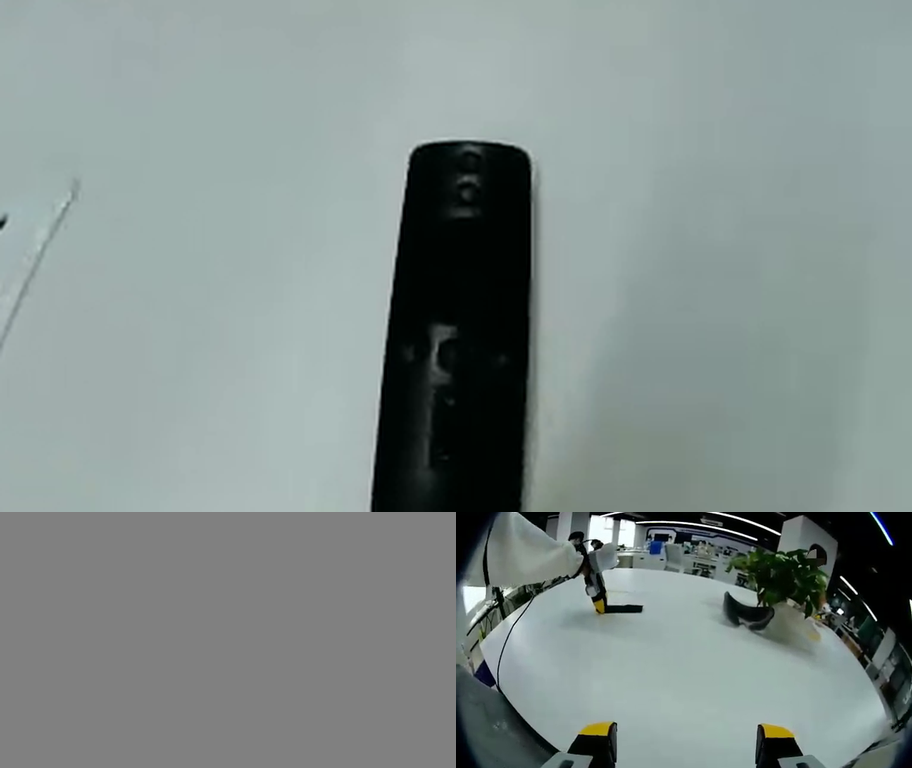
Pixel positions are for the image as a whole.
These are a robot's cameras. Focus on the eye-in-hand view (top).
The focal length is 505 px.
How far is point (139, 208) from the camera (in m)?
0.169
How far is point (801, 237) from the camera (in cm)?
15.7
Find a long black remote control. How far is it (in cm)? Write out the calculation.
Position in the image: (456, 398)
Opposite edges: (378, 406), (526, 419)
Size in the image = √((526 − 378)² + (419 − 406)²) = 149 px
Real size ≈ 3.7 cm
Depth = focal length × real size ÷ size in the image = 505 × 3.7 ÷ 149 = 12.5 cm
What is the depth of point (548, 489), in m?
0.138
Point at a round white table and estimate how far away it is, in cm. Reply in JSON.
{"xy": [777, 232], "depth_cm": 15.8}
